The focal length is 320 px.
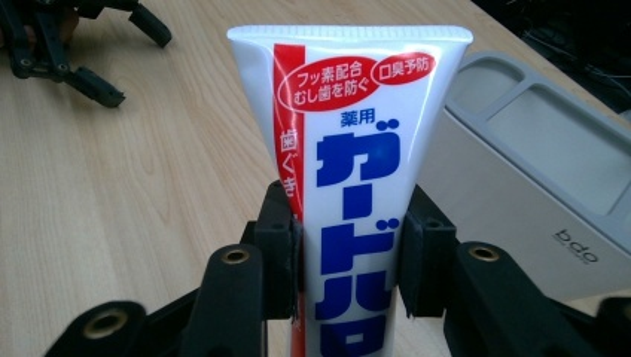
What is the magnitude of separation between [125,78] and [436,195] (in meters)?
0.310

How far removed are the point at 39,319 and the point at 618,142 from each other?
37.0 cm

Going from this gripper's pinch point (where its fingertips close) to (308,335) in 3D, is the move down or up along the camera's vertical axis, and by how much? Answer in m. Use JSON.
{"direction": "down", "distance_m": 0.036}

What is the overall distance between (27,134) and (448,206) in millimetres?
347

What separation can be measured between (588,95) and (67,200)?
0.535 meters

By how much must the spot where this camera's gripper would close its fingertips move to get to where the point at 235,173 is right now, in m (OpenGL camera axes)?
(-0.076, 0.011, -0.162)

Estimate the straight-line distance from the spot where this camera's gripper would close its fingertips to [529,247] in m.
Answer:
0.139

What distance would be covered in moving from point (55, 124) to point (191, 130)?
0.118 meters

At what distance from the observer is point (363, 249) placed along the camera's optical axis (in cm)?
8.1

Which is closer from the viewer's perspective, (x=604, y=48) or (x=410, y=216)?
(x=410, y=216)

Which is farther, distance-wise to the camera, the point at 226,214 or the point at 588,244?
the point at 226,214

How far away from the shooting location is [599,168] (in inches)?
7.64

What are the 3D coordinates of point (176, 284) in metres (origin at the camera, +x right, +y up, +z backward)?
(-0.096, -0.074, -0.224)

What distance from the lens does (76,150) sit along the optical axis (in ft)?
0.892

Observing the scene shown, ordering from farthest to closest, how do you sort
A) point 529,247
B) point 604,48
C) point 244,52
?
point 604,48
point 529,247
point 244,52

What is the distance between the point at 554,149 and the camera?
0.679ft

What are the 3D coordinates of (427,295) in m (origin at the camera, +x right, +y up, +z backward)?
(0.026, -0.027, -0.075)

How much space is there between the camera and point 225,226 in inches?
9.78

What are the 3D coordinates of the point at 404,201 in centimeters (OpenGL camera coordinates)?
(2.2, -0.6, -7.9)

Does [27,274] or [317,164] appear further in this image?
[27,274]

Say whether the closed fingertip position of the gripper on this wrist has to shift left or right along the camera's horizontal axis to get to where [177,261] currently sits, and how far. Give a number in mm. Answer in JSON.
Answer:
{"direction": "left", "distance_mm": 108}

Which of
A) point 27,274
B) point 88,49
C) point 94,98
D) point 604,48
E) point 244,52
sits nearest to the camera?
point 244,52

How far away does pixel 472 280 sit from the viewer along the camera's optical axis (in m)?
0.061

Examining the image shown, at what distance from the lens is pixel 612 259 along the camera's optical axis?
0.492 ft

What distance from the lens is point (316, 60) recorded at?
6.7 centimetres

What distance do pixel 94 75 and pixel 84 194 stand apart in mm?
101

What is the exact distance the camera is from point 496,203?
18.6 centimetres
